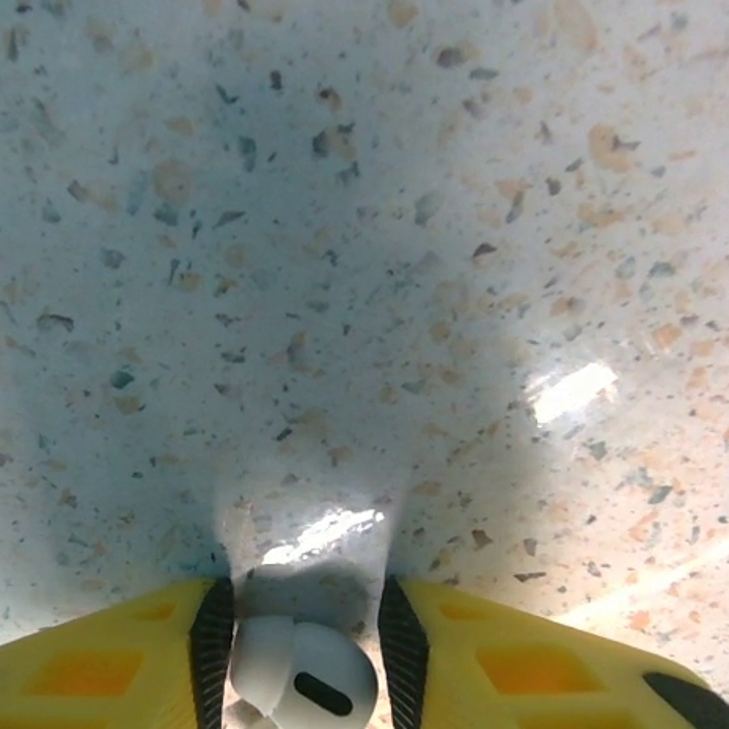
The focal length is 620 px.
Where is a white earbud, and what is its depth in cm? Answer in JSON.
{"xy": [302, 674], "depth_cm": 8.5}
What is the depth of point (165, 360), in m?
0.077
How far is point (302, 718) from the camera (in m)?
0.086
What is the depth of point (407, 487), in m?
0.083
